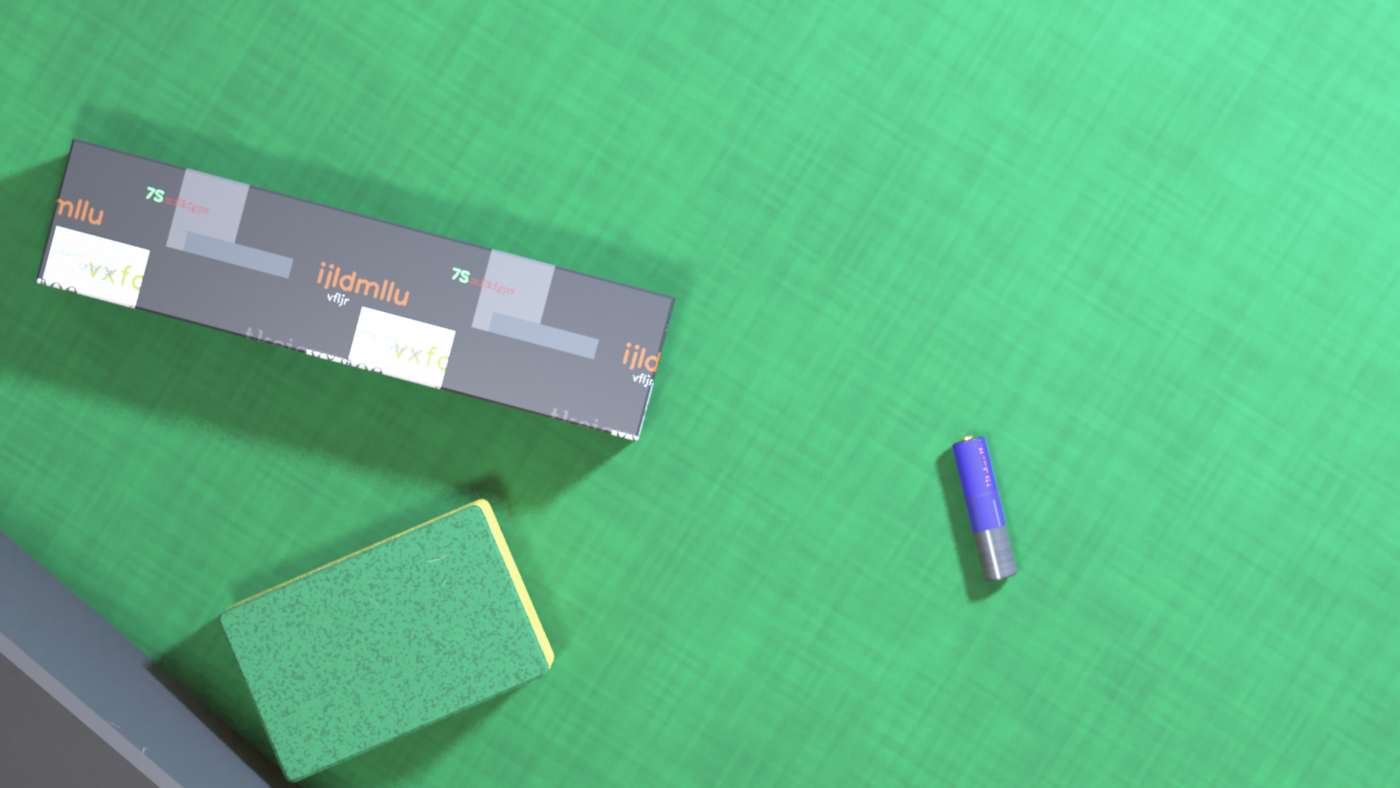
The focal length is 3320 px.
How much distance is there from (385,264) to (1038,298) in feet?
0.669

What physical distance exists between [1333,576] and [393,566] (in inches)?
11.54

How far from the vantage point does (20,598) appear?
0.974 meters

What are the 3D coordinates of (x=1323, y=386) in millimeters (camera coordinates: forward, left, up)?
(1038, -195, 2)

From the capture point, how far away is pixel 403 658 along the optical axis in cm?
99.9

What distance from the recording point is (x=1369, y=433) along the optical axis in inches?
40.87

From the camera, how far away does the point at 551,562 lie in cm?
103.8

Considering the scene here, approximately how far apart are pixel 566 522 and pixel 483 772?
8.2 centimetres

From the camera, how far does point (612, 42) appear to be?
1.036 meters

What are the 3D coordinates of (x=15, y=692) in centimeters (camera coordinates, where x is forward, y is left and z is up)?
(103.6, 21.3, -9.3)

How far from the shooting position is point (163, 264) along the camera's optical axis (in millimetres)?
1002

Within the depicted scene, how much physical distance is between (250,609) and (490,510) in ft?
0.269

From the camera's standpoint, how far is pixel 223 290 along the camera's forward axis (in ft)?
3.289

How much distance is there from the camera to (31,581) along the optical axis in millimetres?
1006
